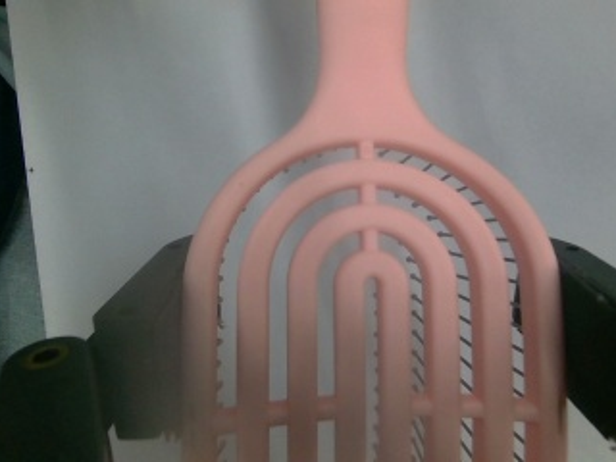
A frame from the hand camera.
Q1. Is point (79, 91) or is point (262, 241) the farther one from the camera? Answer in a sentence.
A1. It's point (79, 91).

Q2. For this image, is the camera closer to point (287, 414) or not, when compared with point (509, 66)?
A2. Yes

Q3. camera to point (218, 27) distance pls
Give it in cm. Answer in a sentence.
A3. It's about 18.5 centimetres away.

